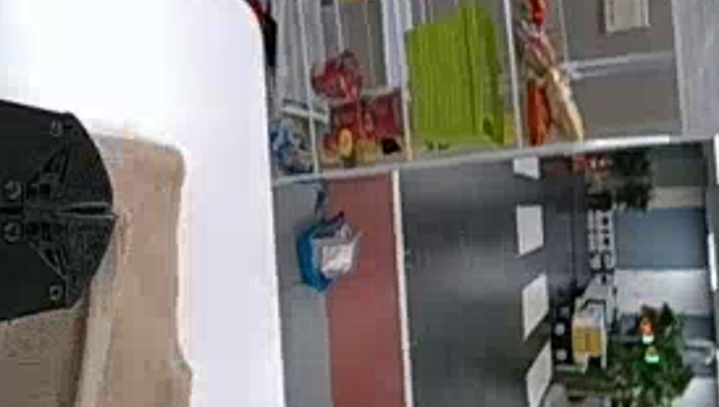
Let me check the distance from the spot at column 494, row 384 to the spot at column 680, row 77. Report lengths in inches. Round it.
Roughly 162 in
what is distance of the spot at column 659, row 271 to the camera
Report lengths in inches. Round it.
Roughly 437 in
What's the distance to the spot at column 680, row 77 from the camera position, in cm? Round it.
Roughly 147 cm
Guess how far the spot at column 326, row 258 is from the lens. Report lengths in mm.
Roughly 2200 mm
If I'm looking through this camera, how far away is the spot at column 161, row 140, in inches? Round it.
Roughly 18 in
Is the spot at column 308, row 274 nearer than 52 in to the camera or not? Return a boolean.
False
